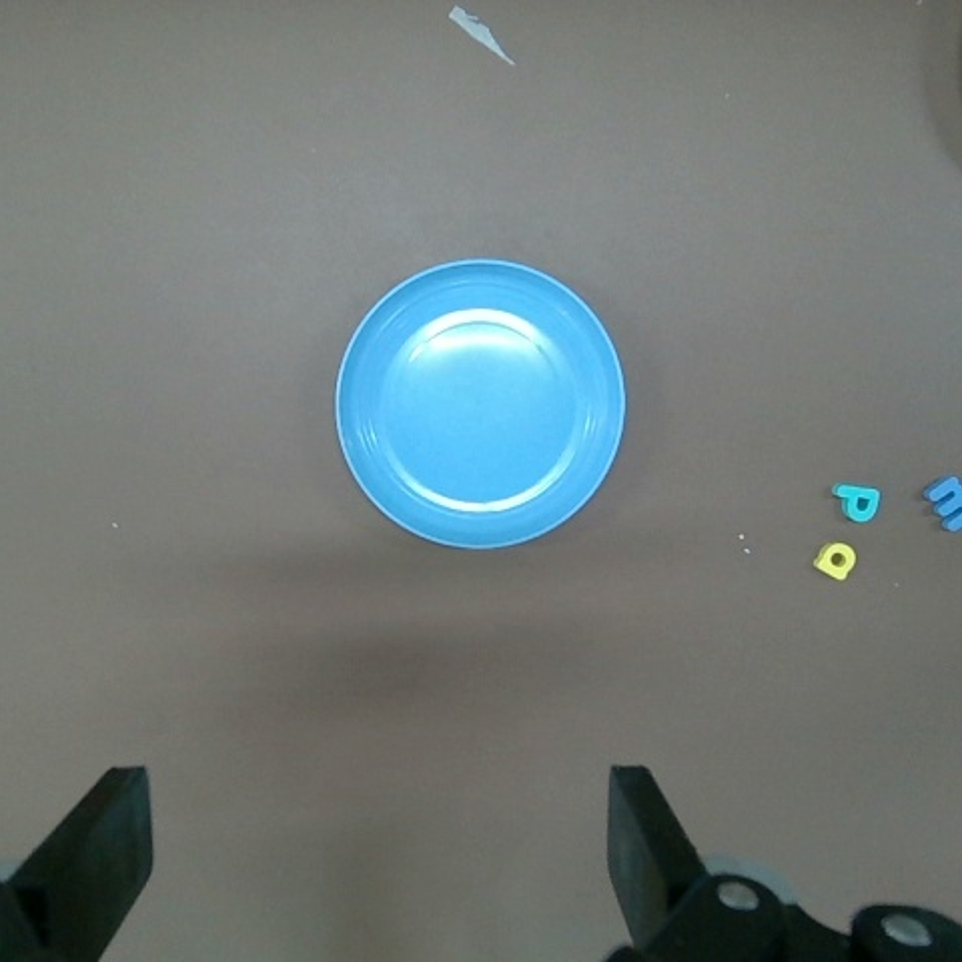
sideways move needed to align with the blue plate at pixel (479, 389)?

It comes to 44 millimetres to the right.

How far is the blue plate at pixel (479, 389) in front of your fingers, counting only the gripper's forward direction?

The blue plate at pixel (479, 389) is 395 millimetres ahead.

